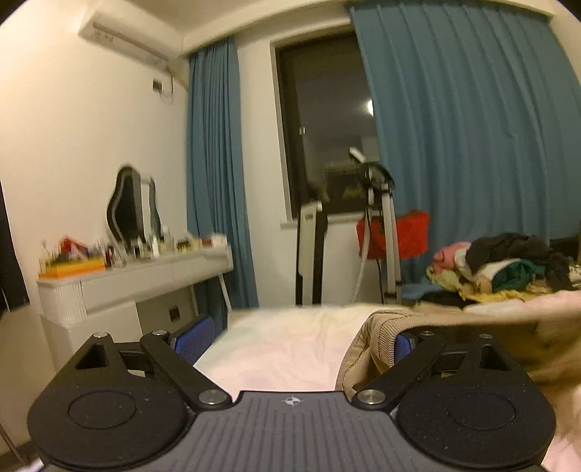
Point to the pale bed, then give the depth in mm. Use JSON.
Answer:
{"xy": [290, 348], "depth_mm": 482}

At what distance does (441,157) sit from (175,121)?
2.068m

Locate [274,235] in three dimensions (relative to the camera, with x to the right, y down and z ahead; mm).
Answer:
(-127, -144, 2084)

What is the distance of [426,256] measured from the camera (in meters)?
1.447

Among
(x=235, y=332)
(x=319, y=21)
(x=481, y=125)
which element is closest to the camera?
(x=235, y=332)

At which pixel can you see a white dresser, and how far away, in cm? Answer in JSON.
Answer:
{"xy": [127, 286], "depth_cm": 102.9}

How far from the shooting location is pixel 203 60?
196.1cm

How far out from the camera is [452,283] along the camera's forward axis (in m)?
1.153

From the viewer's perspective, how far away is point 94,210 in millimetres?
1274

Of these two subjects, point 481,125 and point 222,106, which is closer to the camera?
point 481,125

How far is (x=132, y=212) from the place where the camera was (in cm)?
151.9

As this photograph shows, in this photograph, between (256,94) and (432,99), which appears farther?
(256,94)

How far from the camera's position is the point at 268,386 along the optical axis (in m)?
0.370

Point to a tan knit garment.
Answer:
(470,334)

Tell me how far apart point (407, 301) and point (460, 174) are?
825mm

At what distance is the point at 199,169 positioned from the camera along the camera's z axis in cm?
213.5

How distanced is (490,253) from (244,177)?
1819 millimetres

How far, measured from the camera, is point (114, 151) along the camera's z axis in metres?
1.405

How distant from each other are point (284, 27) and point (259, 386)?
98.41 inches

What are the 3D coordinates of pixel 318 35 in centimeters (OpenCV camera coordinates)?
(22.5, -179.3, 167.5)
